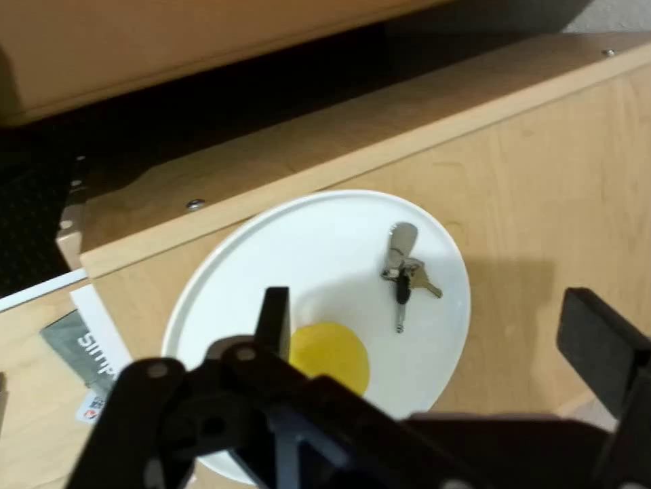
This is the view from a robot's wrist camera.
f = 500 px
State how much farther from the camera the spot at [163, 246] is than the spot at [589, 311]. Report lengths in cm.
around 20.0 cm
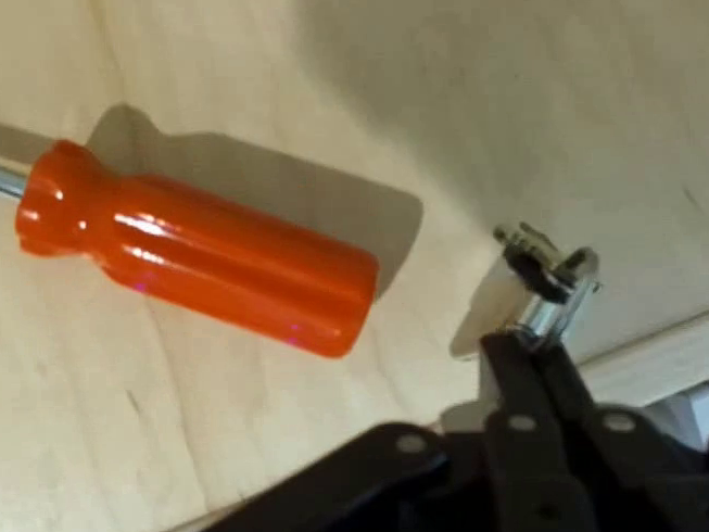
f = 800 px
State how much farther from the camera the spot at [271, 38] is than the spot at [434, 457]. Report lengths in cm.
around 10.3 cm
